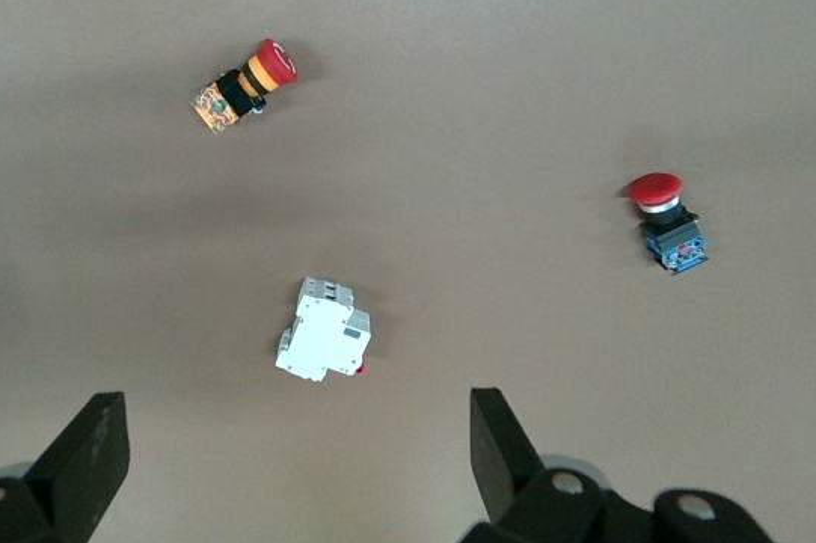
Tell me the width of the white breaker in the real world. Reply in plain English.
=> Just about 6.4 centimeters.
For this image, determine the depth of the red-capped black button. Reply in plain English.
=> I'd estimate 45.9 centimeters.
